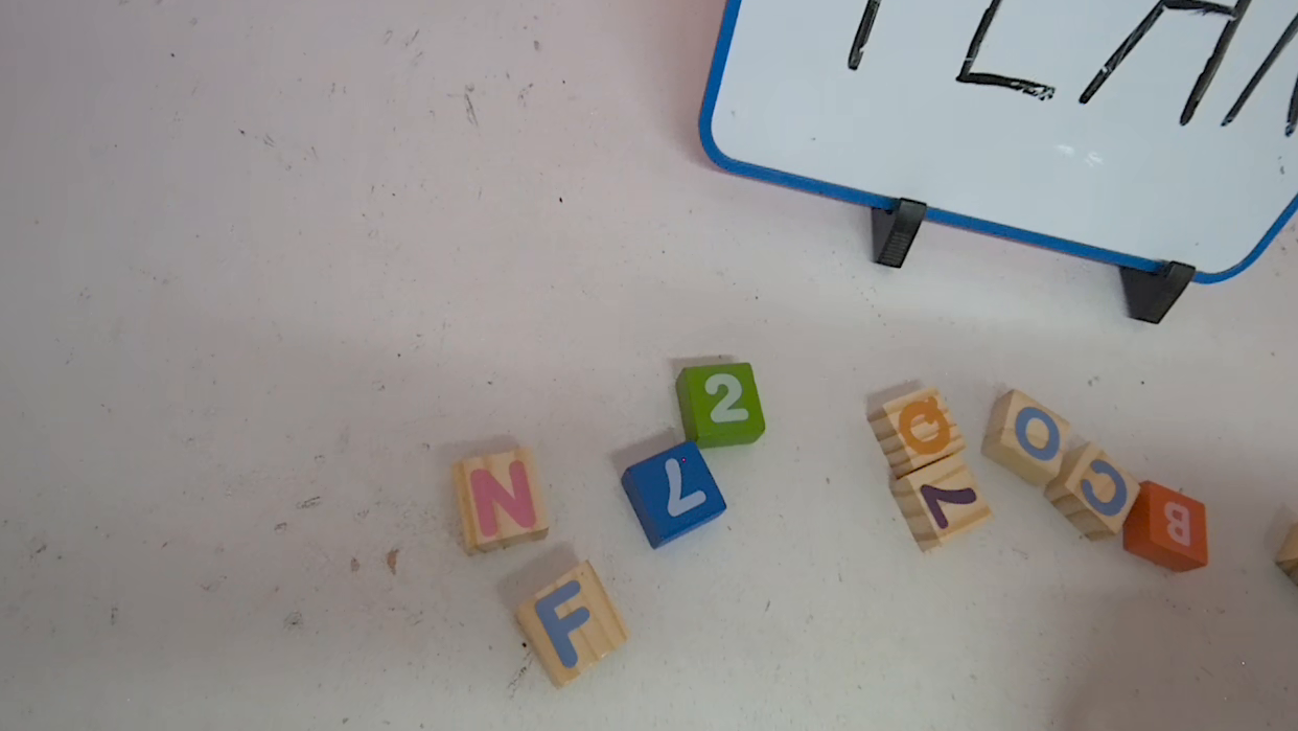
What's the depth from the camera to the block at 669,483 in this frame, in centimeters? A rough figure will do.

26 cm

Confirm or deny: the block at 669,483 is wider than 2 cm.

yep

